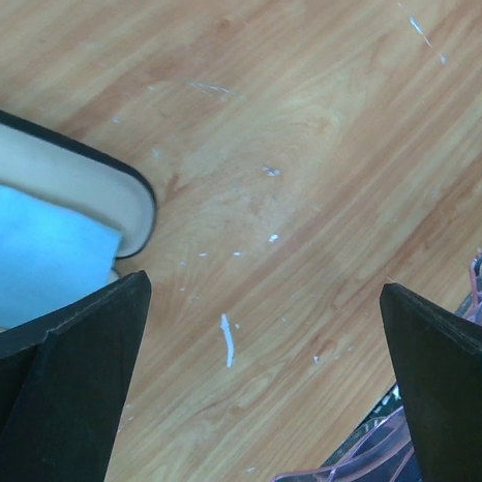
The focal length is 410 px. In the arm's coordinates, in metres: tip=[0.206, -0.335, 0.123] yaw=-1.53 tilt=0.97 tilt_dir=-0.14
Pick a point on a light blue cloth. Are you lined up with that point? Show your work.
Light blue cloth: pixel (13, 257)
Going straight down, the gripper lands at: (221, 278)
Offset right in the picture ≈ -0.113 m
Offset up in the picture ≈ 0.011 m
Picture right, in the arm's axes = (cos(yaw), sin(yaw)) = (cos(-1.53), sin(-1.53)) = (0.041, -0.999)
Picture up, in the arm's axes = (-sin(yaw), cos(yaw)) = (0.999, 0.041)
Move = offset right × picture right + offset up × picture up = -0.113 × (0.041, -0.999) + 0.011 × (0.999, 0.041) = (0.006, 0.113) m
Goal = tip + move = (0.206, -0.335) + (0.006, 0.113) = (0.212, -0.222) m
Distance to move = √(0.006² + 0.113²) = 0.113 m
Lined up (within 0.02 m)? 0.113 ≥ 0.02, so no
